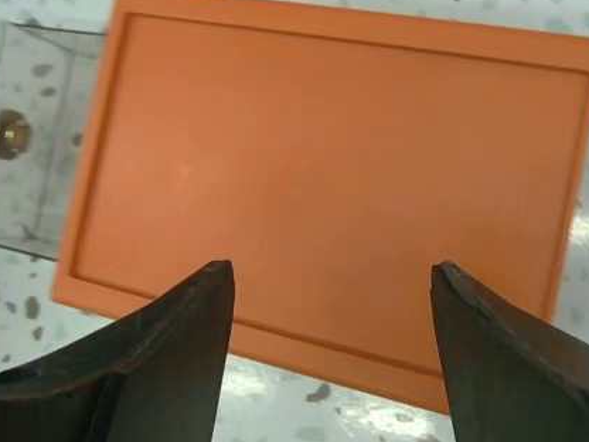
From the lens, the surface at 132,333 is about 9.5 cm away.
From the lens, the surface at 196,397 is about 11.2 cm away.
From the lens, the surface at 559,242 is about 21.4 cm away.
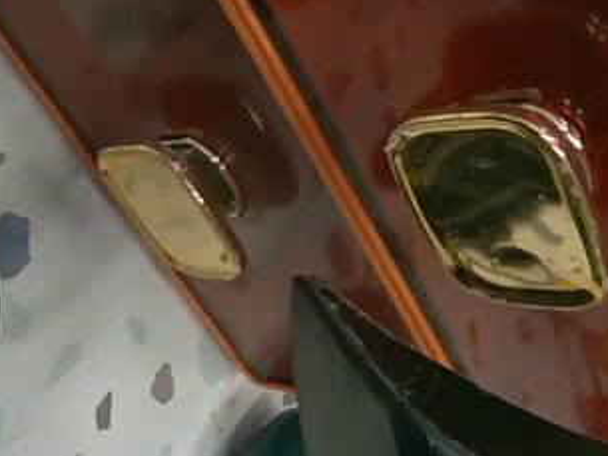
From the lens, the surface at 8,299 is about 18.0 cm away.
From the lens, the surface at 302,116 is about 14.2 cm away.
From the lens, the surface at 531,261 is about 12.5 cm away.
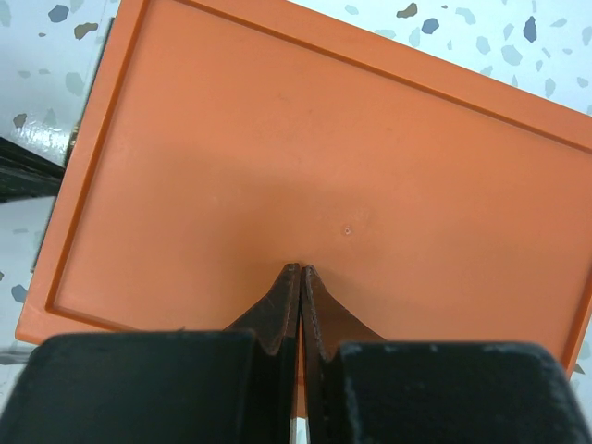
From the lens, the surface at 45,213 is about 28.0 cm away.
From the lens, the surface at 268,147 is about 14.9 cm away.
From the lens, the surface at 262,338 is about 7.6 cm away.
